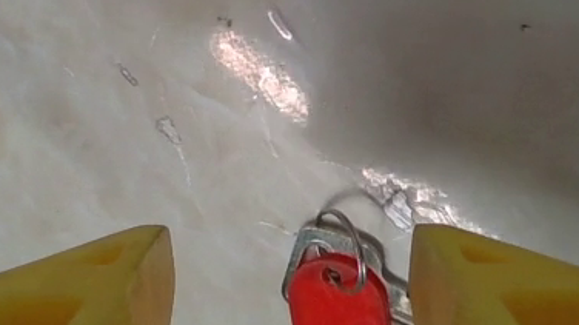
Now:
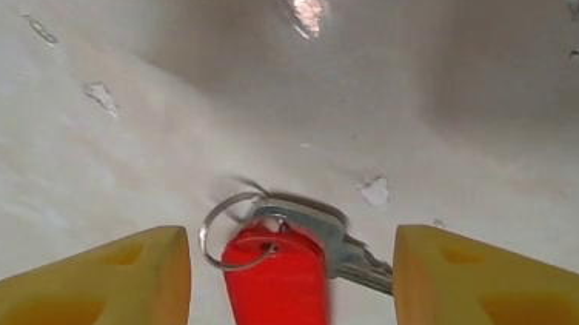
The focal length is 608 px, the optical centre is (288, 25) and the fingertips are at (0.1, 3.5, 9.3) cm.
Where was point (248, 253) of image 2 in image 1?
[295, 286]
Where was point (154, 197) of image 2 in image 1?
[213, 235]
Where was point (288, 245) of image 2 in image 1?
[328, 272]
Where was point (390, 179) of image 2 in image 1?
[407, 192]
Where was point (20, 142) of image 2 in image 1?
[114, 186]
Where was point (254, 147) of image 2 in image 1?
[286, 168]
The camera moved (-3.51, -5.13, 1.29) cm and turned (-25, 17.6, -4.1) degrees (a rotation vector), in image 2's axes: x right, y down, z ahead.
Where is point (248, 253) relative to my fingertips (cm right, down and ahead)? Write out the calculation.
Match in image 1: (295, 286)
Lens distortion: small
Corrected for the turn = (295, 286) rotated by (25, -17.6, 4.1) degrees = (98, 3)
Parallax in y = 3 - 253 = -250 px
Pixels from centre = 3 - 25 = -22 px
Depth = (focal length * move down - pixels from centre * move ahead) / parallax = (608 * (-5.13) - (-22) * 1.29) / (-250) = (-3119.04 - (-28.38)) / (-250) = -3090.66 / (-250) = 12.4 cm
Right of the camera = (x - centre x) * depth / focal length = (248 - 288) * 12.4 / 608 = -0.8 cm
Down from the camera = (y - centre y) * depth / focal length = (253 - 25) * 12.4 / 608 = 4.7 cm
Offset = (right, down, depth) - fingertips = (-0.8, 4.7, 12.4) - (0.1, 3.5, 9.3) = (-0.9, 1.2, 3.1) cm
Between the fingers? no
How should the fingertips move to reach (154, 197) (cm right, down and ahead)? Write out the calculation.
Match in image 1: (213, 235)
Lens distortion: small
Corrected for the turn = (213, 235) rotated by (25, -17.6, 4.1) degrees = (10, -47)
Parallax in y = -47 - 197 = -244 px
Pixels from centre = -47 - 25 = -72 px
Depth = (focal length * move down - pixels from centre * move ahead) / parallax = (608 * (-5.13) - (-72) * 1.29) / (-244) = (-3119.04 - (-92.88)) / (-244) = -3026.16 / (-244) = 12.4 cm
Right of the camera = (x - centre x) * depth / focal length = (154 - 288) * 12.4 / 608 = -2.7 cm
Down from the camera = (y - centre y) * depth / focal length = (197 - 25) * 12.4 / 608 = 3.5 cm
Offset = (right, down, depth) - fingertips = (-2.7, 3.5, 12.4) - (0.1, 3.5, 9.3) = (-2.8, 0.0, 3.1) cm
Between the fingers? no
